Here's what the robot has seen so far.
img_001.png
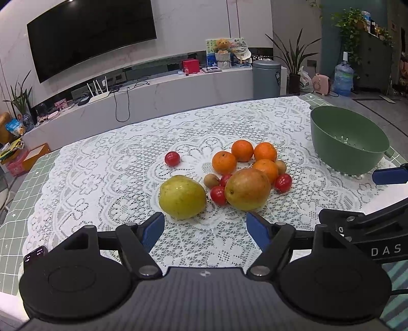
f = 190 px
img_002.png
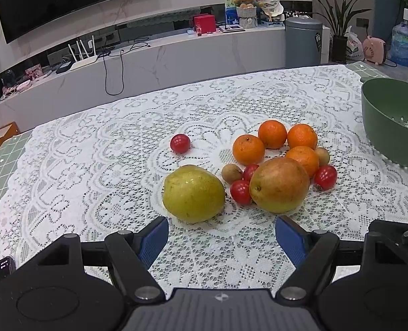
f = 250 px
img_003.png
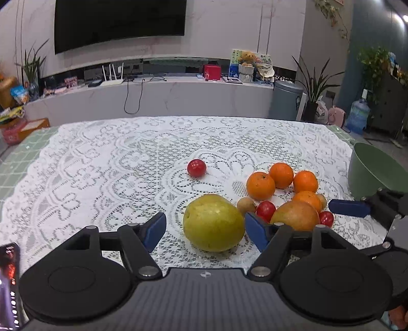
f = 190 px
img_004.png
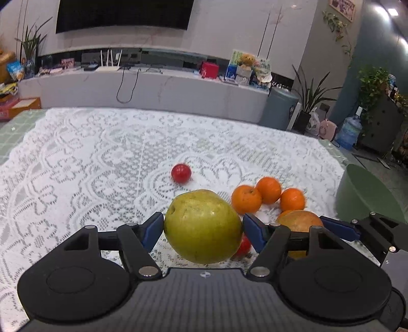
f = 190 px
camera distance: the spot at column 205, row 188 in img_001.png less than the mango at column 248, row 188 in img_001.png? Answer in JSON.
{"answer": false}

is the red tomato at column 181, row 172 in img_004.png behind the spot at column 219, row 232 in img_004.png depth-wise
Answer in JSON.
{"answer": true}

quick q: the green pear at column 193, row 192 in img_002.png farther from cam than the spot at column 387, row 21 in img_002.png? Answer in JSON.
{"answer": false}

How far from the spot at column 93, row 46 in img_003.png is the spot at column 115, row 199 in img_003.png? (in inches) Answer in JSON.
{"answer_in": 69.9}

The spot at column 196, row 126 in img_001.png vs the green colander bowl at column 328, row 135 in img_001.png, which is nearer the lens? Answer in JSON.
{"answer": "green colander bowl at column 328, row 135 in img_001.png"}

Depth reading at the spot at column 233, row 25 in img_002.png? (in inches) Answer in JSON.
{"answer_in": 63.3}

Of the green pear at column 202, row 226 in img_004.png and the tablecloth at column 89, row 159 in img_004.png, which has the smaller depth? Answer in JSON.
{"answer": "green pear"}

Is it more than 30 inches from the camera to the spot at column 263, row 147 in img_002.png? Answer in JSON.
{"answer": false}

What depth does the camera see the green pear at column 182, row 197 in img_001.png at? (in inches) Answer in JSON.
{"answer_in": 10.2}

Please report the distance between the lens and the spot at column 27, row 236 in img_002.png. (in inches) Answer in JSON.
{"answer_in": 11.9}

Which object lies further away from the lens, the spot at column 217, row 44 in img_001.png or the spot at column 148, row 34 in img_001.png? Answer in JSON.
{"answer": "spot at column 217, row 44 in img_001.png"}

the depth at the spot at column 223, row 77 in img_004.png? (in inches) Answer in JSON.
{"answer_in": 62.7}

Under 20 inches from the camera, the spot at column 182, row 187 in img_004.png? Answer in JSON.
{"answer": true}

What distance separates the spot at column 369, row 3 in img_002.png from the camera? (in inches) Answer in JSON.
{"answer_in": 61.8}

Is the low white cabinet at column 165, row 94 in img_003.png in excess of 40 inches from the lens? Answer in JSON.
{"answer": true}

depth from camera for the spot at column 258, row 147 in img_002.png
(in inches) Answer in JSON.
{"answer_in": 13.2}

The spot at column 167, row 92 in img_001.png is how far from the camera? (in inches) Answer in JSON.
{"answer_in": 59.2}

